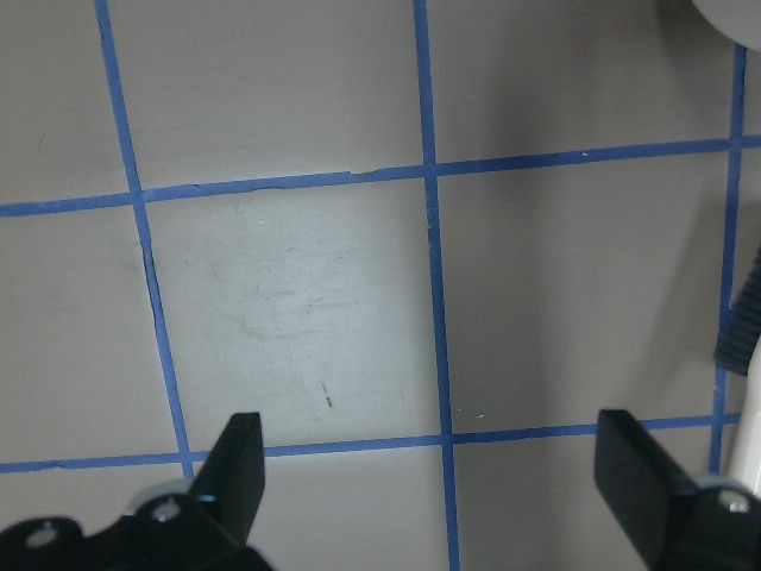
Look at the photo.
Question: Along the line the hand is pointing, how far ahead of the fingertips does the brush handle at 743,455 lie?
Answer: 26.3 cm

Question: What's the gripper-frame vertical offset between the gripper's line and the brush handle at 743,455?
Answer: down: 15.4 cm

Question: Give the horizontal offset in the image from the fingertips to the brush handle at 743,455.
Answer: right: 26.5 cm

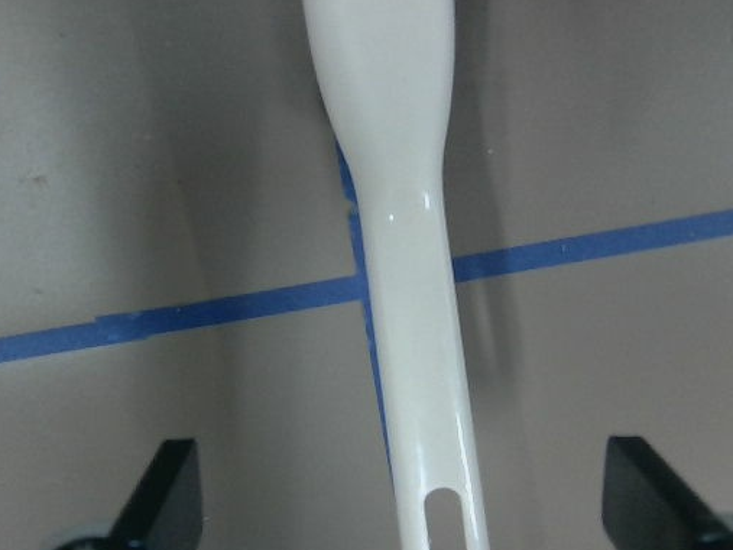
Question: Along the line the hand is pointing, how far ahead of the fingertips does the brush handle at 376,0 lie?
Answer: 3.2 cm

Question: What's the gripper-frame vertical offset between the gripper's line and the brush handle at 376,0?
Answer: up: 10.7 cm

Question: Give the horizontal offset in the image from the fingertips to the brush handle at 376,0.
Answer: left: 0.6 cm

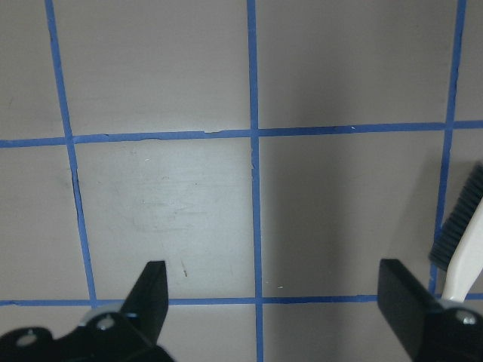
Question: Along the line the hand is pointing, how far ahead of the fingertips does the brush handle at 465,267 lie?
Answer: 24.5 cm

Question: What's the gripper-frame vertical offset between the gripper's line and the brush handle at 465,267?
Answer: down: 11.7 cm

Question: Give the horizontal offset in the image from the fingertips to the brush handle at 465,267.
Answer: right: 24.1 cm

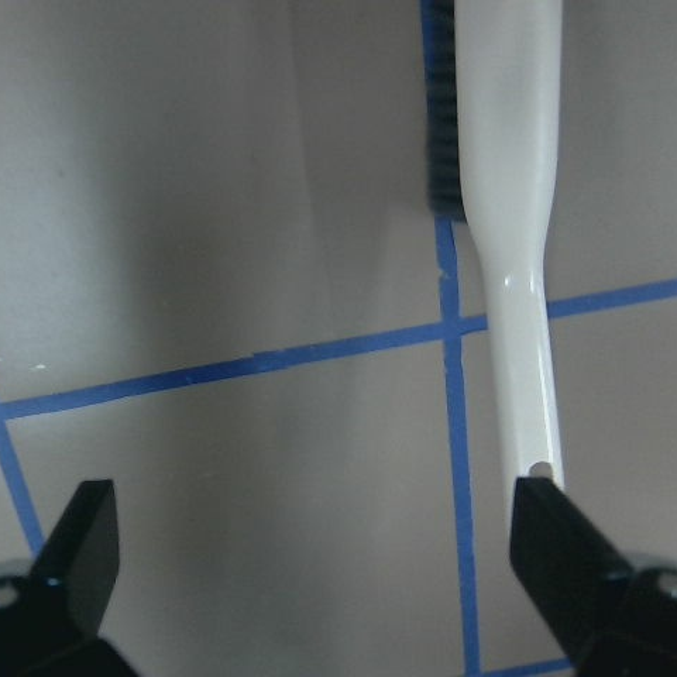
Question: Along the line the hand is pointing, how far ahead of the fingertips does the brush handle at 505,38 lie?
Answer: 10.7 cm

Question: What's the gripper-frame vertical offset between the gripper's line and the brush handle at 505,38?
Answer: up: 12.7 cm

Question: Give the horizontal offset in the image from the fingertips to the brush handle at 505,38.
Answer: right: 7.3 cm

